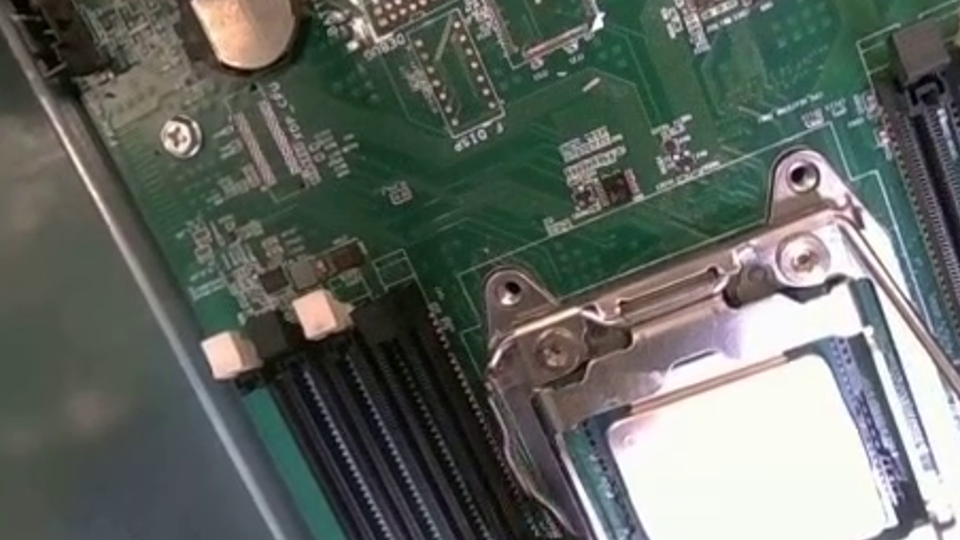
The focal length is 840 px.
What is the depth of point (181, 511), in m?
0.15
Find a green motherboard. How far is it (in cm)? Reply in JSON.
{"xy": [444, 103], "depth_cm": 15.3}
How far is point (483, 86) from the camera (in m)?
0.15
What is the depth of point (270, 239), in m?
0.17
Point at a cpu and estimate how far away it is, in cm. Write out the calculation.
Location: (761, 473)
Opposite edges: (644, 528), (862, 438)
Size in pixels = √((862 - 644)² + (528 - 438)²) = 236 px
Real size ≈ 4.3 cm
Depth = focal length · real size / size in pixels = 840 · 4.3 / 236 = 15.3 cm
